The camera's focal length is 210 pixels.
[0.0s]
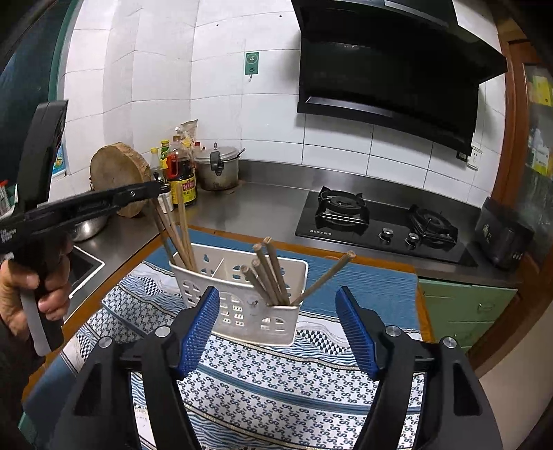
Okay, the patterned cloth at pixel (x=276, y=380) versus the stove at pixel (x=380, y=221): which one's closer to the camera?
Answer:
The patterned cloth
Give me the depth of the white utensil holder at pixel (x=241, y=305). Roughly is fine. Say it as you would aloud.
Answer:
Eleven inches
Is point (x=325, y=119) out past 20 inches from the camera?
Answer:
Yes
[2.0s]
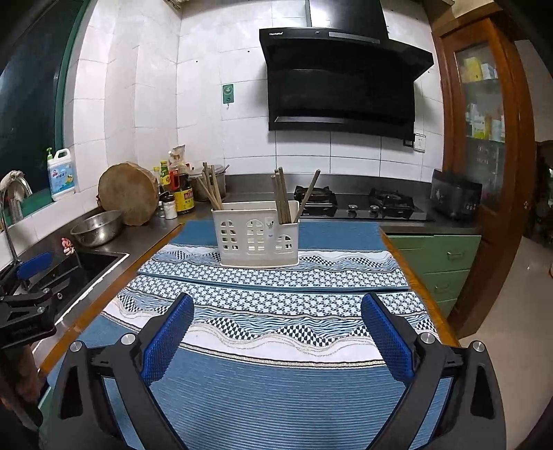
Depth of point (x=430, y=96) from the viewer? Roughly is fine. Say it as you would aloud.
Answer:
Thirty-six inches
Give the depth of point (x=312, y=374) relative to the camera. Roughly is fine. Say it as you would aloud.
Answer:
Ten inches
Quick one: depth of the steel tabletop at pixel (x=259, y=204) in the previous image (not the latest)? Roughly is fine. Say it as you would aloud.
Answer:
Thirty-four inches
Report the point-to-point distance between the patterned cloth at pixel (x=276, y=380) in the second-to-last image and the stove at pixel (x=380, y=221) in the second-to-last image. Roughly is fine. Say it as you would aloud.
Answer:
Twenty-nine inches
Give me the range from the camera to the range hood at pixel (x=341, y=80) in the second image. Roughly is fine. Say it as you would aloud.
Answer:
Thirty-six inches
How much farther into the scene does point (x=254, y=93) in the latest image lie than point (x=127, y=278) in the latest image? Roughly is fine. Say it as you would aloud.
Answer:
Twenty-four inches
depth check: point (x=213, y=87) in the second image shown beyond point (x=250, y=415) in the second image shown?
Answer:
Yes
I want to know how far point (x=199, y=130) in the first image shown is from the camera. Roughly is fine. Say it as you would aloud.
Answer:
Forty-one inches
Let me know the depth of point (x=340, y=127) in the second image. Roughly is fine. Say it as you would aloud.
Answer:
Forty-two inches
